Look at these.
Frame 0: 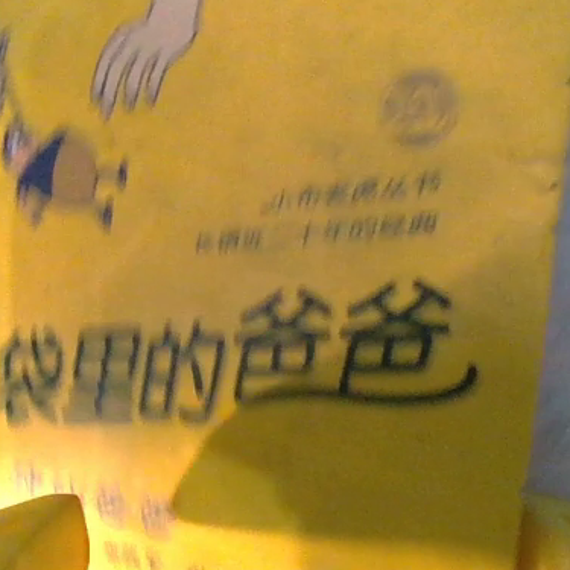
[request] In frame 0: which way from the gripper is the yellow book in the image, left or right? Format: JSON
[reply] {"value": "left"}
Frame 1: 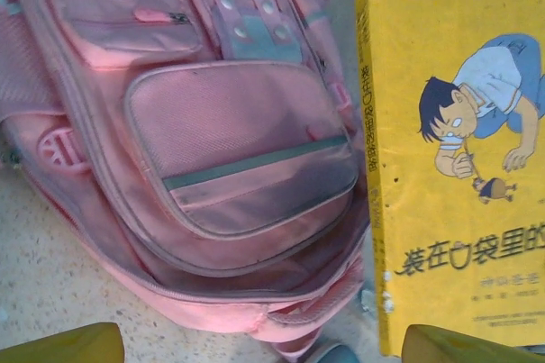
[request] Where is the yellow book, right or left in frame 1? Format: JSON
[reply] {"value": "right"}
